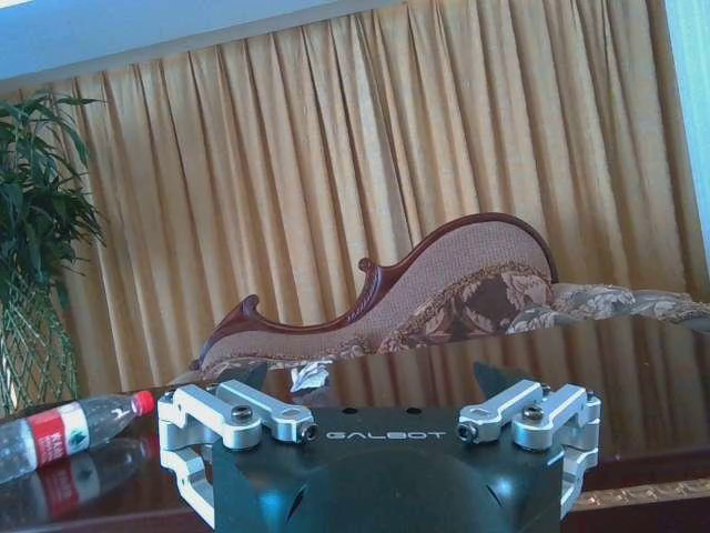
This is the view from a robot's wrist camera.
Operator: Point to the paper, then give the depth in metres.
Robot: (311, 378), 0.65 meters
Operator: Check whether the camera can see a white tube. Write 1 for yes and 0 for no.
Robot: 0
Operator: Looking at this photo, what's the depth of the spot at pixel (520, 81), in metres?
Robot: about 2.41 meters
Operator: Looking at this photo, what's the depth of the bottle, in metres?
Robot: about 0.52 meters
